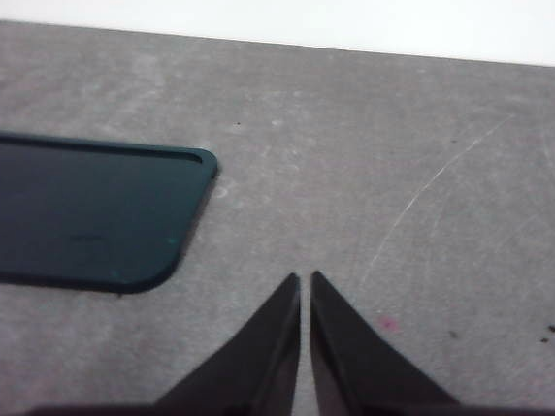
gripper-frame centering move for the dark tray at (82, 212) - 15.8 cm left, 6.3 cm down
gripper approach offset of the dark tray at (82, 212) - 18.2 cm
